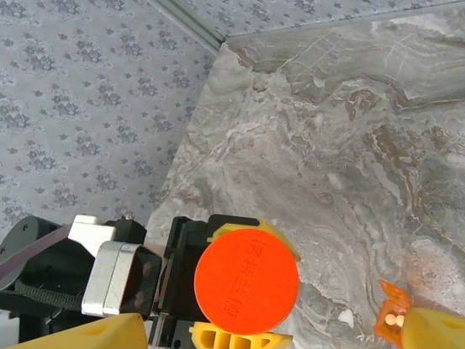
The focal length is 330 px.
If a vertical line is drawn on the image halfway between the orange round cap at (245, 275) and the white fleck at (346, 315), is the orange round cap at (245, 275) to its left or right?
left
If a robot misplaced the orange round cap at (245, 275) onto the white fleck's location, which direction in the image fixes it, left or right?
left
